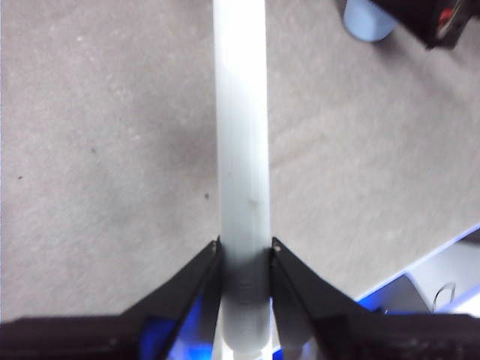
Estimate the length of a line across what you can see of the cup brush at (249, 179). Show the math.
Physical size ≈ 1.7 cm
Endpoints: (218, 180), (268, 179)
Size in pixels = √((268 − 218)² + (180 − 179)²) = 50 px
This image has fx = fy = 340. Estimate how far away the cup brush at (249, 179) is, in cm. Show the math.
Depth = focal length × physical size ÷ size in pixels = 340 × 1.7 ÷ 50 = 11.6 cm
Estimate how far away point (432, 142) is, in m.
0.360
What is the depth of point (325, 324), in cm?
7.0
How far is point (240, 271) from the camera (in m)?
0.114
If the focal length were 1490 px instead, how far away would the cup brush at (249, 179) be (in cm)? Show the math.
Depth = focal length × physical size ÷ size in pixels = 1490 × 1.7 ÷ 50 = 50.7 cm
